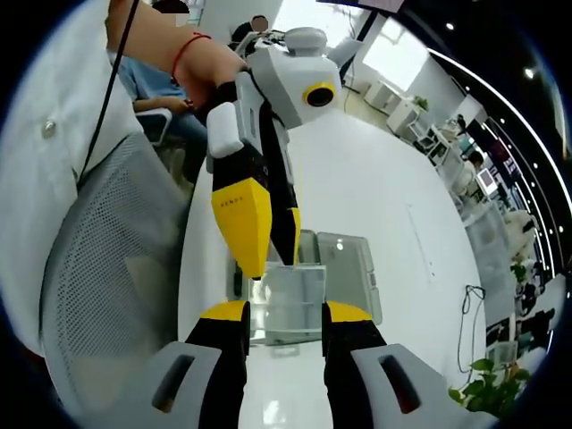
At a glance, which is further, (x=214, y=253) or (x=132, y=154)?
(x=214, y=253)

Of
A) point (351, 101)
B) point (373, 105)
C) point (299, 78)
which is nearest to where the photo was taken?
point (299, 78)

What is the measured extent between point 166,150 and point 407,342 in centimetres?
147.3

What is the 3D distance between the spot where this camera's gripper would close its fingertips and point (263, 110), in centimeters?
15.2

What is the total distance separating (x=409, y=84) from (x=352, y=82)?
171.6 cm

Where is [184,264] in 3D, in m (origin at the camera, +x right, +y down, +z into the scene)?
(-0.148, 0.066, 0.241)

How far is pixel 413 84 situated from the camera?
3.279 m

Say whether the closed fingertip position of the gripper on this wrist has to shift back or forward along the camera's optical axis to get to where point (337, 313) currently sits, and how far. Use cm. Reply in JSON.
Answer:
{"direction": "back", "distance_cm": 3.6}

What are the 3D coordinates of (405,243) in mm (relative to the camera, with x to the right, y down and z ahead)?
(308, 64, 421)

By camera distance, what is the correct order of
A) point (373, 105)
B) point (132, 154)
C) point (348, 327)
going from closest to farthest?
point (348, 327)
point (132, 154)
point (373, 105)

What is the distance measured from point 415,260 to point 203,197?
51.0 centimetres

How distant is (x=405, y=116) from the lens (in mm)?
2675

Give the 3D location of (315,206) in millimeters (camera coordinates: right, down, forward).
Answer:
(57, -26, 378)

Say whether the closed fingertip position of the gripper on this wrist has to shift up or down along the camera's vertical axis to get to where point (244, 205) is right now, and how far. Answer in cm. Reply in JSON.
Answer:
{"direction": "up", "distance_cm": 6.8}

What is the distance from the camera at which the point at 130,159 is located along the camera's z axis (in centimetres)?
15.5

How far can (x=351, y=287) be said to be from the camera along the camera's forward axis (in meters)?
0.286

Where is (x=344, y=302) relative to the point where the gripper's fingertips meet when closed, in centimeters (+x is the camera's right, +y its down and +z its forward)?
(8.7, 7.0, 14.2)

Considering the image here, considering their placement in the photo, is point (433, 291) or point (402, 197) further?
point (402, 197)

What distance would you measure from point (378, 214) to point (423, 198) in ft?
1.117

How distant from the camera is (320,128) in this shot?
56.1 cm

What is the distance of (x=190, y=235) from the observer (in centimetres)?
26.6

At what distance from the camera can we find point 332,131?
57.8cm

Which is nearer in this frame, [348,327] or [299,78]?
[348,327]

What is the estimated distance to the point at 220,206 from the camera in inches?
3.54

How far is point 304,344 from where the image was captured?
236 mm

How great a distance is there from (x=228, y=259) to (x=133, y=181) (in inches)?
6.85
